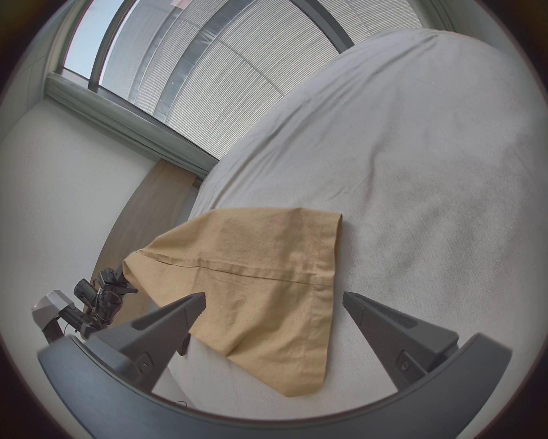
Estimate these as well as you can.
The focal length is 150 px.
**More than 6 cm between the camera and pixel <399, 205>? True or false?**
True.

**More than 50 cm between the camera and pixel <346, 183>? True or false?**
False.

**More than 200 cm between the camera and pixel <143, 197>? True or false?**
False.

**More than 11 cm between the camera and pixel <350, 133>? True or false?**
True.

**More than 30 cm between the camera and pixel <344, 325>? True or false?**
False.

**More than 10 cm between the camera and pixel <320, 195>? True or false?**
True.

